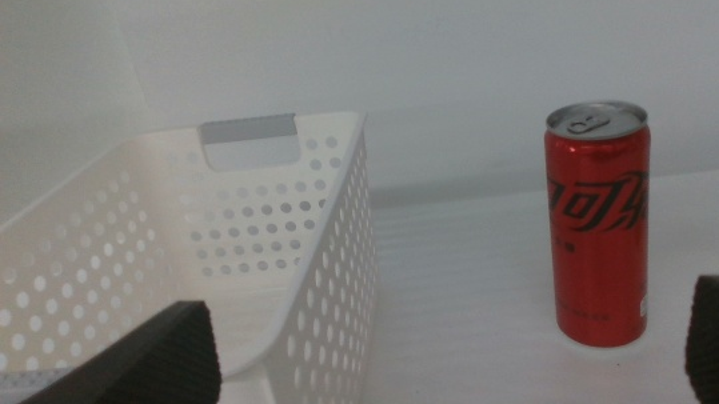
side shift to align with the slim red soda can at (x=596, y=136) (meters; count right as positive):
0.084
lateral move to align with the white perforated basket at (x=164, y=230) (meters; use signs: + is right):
-0.204
remaining end effector advance to the white perforated basket (meters):
0.321
